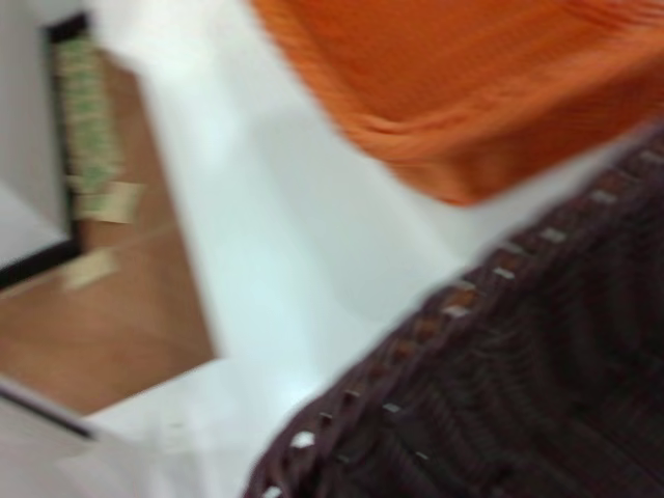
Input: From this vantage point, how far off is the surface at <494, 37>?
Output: 14.2 inches
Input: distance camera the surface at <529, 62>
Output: 13.6 inches
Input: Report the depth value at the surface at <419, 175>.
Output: 10.4 inches
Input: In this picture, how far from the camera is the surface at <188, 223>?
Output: 14.1 inches
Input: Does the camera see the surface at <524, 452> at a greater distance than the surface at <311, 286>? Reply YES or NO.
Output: NO
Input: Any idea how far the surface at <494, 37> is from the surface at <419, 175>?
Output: 5.6 inches
